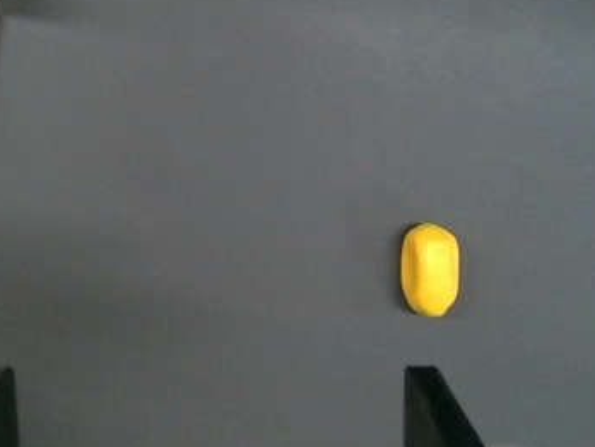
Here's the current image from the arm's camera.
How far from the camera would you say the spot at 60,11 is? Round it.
55 cm

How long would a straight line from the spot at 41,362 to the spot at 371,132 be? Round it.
37 cm

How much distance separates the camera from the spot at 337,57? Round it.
58 cm

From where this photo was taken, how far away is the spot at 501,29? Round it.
58 cm

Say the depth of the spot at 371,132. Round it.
59 cm

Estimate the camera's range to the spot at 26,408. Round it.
63 cm

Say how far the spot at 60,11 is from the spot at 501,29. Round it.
39 cm

